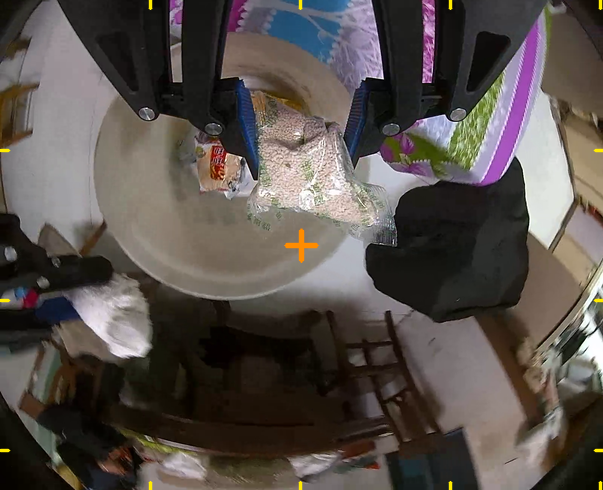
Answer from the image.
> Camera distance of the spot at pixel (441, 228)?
about 77.5 centimetres
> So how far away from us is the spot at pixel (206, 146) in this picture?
about 29.1 centimetres
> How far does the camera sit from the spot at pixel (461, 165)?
about 24.2 centimetres
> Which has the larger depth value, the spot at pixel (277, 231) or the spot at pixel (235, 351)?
the spot at pixel (235, 351)
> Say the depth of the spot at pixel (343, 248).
about 100.8 centimetres
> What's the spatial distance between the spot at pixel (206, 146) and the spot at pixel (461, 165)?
about 34.9 centimetres
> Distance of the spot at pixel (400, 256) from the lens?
about 92.8 centimetres
